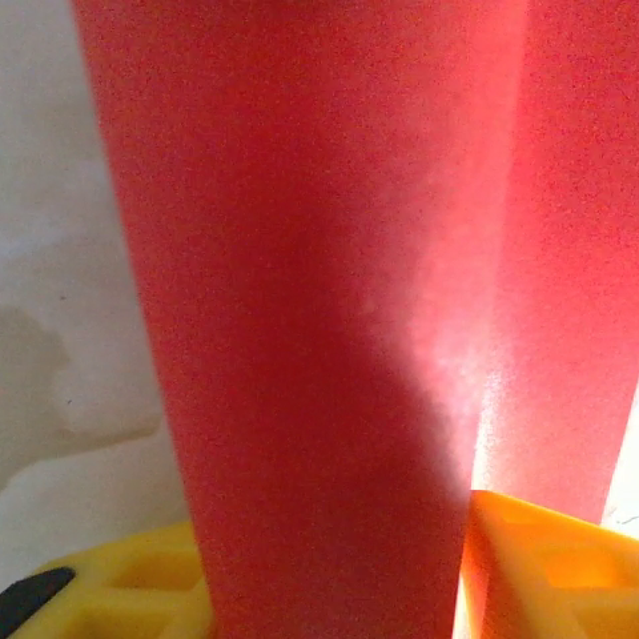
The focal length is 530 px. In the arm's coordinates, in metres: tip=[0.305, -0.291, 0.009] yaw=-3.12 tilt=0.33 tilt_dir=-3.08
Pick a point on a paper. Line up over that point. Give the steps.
Paper: pixel (350, 293)
Going straight down, the gripper lands at: (371, 515)
Error right in the image ≈ -0.009 m
Error up in the image ≈ 0.051 m
Image right, in the arm's axes = (cos(yaw), sin(yaw)) = (cos(-3.12), sin(-3.12)) = (-1.000, -0.022)
Image up, in the arm's axes = (-sin(yaw), cos(yaw)) = (0.022, -1.000)
Move = error right × image right + error up × image up = -0.009 × (-1.000, -0.022) + 0.051 × (0.022, -1.000) = (0.010, -0.051) m
Target = tip + move = (0.305, -0.291) + (0.010, -0.051) = (0.315, -0.342) m
Distance to move = √(0.010² + (-0.051)²) = 0.052 m
Lined up before moving (within 0.02 m)? 0.052 ≥ 0.02, so no
